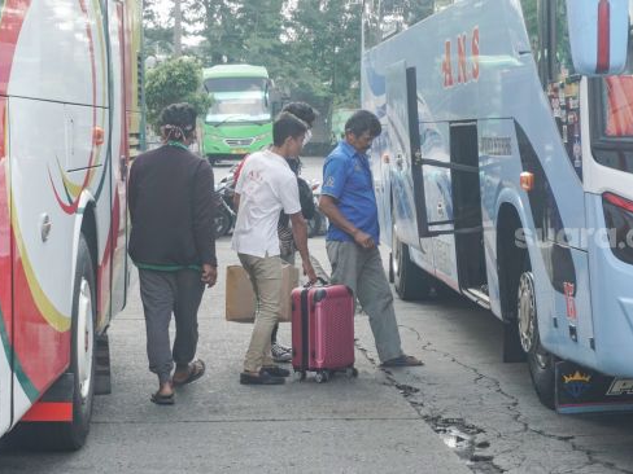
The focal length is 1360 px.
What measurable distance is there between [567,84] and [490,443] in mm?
1883

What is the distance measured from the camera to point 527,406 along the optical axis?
8.05m

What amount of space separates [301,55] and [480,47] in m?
58.5

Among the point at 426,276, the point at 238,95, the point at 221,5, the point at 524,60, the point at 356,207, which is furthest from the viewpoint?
the point at 221,5

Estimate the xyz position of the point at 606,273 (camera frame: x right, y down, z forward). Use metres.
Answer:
(1.31, 0.17, 6.17)

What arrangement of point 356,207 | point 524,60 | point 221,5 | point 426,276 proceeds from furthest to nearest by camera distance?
point 221,5 → point 426,276 → point 356,207 → point 524,60

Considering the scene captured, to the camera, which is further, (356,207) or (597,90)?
(356,207)

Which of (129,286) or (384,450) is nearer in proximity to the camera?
(384,450)

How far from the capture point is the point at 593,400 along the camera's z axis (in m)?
6.95

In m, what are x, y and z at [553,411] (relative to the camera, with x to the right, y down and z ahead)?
(1.37, 1.01, 7.87)

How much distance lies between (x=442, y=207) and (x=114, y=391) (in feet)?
10.1

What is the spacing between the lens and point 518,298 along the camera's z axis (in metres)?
8.27

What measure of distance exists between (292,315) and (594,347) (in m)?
2.92

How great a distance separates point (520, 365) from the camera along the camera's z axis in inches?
373

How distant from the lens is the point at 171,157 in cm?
809

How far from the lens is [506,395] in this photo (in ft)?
27.5

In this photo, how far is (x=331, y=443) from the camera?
23.1ft

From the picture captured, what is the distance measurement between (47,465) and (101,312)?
1365 millimetres

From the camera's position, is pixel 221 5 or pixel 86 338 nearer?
pixel 86 338

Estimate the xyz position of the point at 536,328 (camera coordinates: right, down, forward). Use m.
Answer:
(1.25, 0.52, 7.75)

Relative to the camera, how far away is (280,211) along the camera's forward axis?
9232 mm

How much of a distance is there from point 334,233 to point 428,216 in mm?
1794

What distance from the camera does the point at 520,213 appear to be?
25.3 feet
